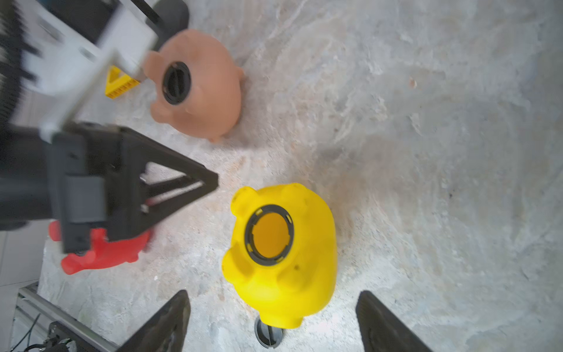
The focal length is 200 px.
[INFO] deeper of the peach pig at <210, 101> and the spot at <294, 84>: the spot at <294, 84>
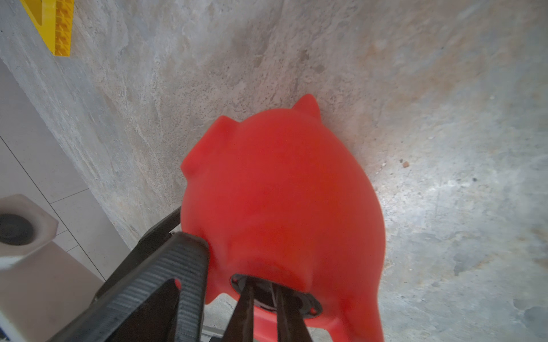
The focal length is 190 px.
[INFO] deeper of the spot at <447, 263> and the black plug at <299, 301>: the spot at <447, 263>
